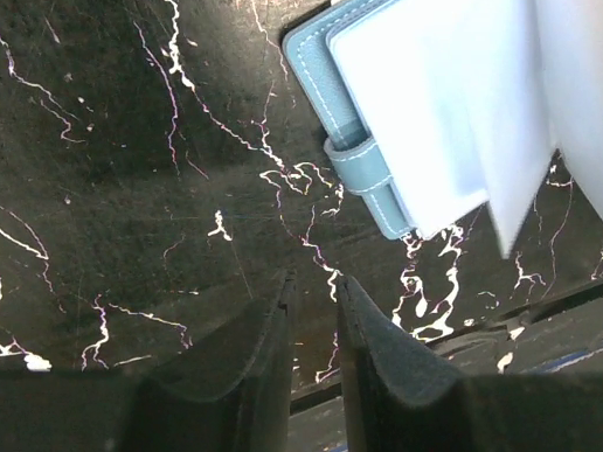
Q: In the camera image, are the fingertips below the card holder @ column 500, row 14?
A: Yes.
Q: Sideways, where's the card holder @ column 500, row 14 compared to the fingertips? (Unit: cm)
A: 6.1cm right.
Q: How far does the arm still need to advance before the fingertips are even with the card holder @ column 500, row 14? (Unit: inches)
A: 3.0in.
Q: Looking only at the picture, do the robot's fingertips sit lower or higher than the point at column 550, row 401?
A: Higher.
